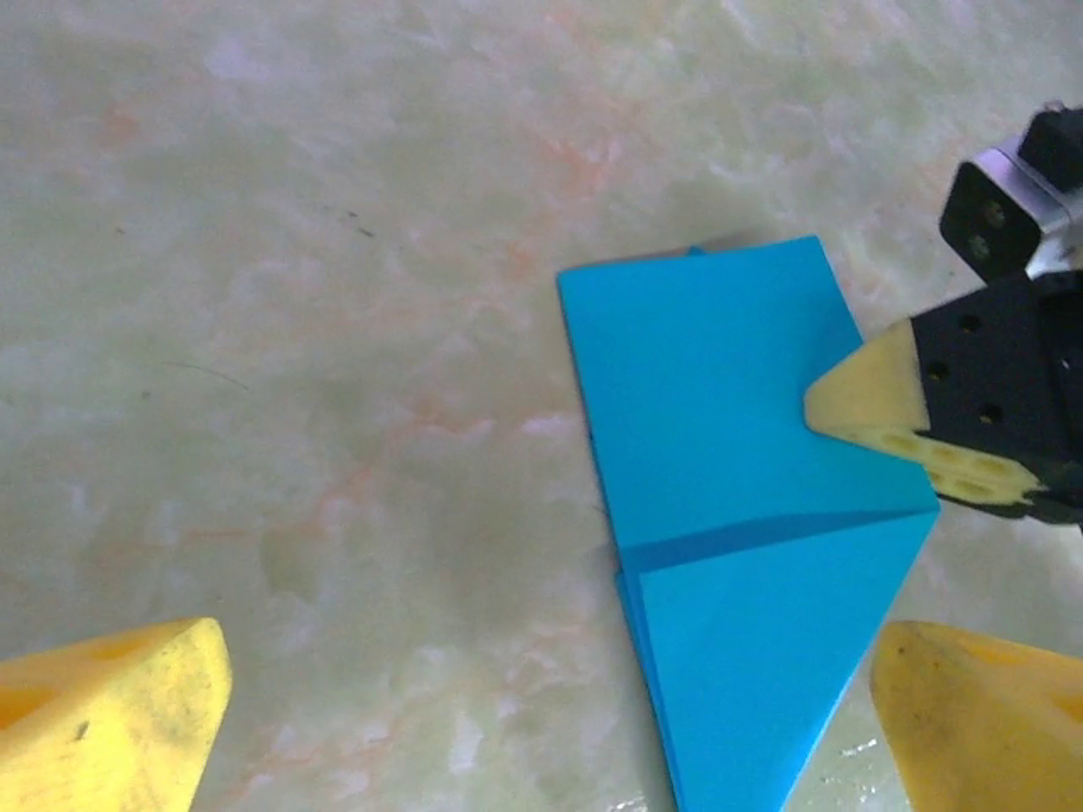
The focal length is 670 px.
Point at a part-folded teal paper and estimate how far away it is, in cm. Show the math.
Pixel: (769, 537)
Edge pixels: (719, 254), (817, 740)
Apparent size = sqrt((817 - 719)^2 + (740 - 254)^2) = 496 px
Actual size: about 16.1 cm
Depth = focal length * actual size / apparent size = 670 * 16.1 / 496 = 21.7 cm
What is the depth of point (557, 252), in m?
0.233
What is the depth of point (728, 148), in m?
0.284
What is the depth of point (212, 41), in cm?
20.7
